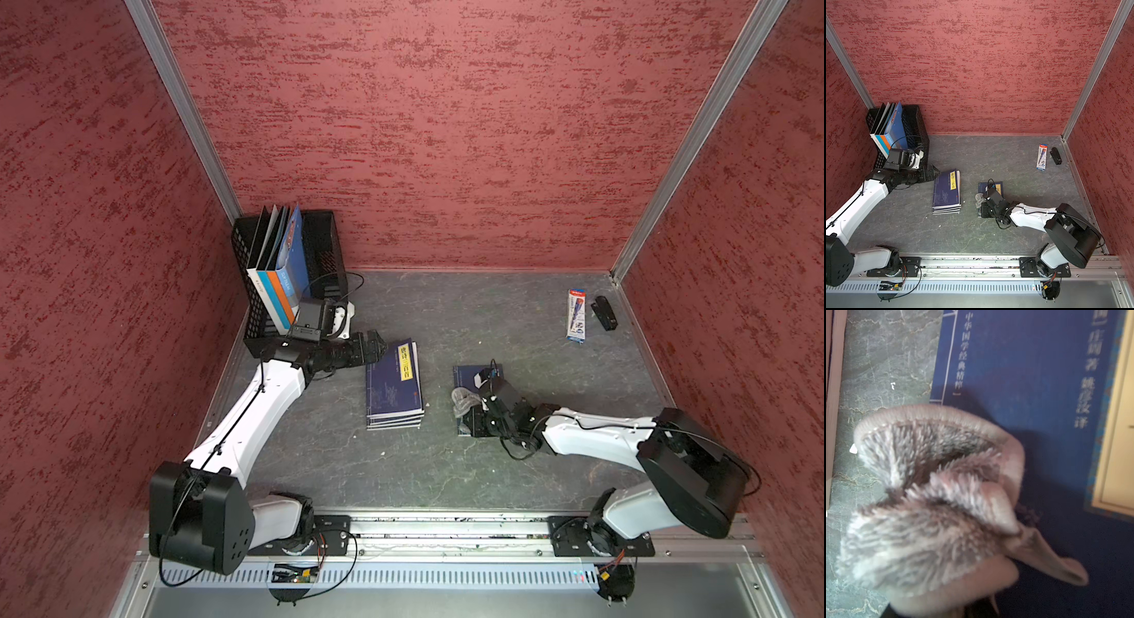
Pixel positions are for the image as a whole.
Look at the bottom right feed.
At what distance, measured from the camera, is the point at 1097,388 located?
0.289 ft

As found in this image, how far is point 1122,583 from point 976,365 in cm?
11.5

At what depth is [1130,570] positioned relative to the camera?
0.087m

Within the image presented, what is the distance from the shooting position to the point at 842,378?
0.131m

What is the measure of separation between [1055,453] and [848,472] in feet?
0.497

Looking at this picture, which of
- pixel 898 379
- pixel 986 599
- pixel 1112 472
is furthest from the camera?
pixel 898 379

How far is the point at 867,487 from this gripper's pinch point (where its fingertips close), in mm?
82

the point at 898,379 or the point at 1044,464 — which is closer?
the point at 1044,464

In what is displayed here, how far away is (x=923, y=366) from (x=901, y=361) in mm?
20

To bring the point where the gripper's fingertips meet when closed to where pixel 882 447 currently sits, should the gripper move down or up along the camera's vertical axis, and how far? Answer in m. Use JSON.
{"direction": "up", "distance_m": 0.056}

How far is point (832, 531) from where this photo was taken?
130 mm

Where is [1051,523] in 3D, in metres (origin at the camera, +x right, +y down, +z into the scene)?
(0.031, 0.026, 0.091)

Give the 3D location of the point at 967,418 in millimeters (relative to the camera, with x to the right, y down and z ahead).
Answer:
(-6, -18, 73)

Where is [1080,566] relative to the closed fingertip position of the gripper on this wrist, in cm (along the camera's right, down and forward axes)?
(6.4, -0.8, -0.4)

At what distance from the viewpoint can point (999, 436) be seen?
77 millimetres

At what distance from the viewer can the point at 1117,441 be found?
0.087 m

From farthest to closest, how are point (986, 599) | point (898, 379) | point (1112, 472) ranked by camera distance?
point (898, 379), point (1112, 472), point (986, 599)

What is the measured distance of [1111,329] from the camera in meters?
0.088

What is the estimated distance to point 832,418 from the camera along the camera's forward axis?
0.415 feet

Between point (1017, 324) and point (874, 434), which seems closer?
point (874, 434)

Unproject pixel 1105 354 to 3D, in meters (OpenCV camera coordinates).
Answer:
(0.051, -0.044, 0.088)

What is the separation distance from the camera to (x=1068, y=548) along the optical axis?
9.0 cm

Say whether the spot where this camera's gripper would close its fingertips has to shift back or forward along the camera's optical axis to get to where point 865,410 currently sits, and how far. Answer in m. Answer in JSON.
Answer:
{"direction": "forward", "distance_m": 0.032}

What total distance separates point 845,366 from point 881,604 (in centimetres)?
18.8

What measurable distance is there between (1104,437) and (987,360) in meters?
0.065

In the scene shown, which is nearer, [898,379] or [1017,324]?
[1017,324]
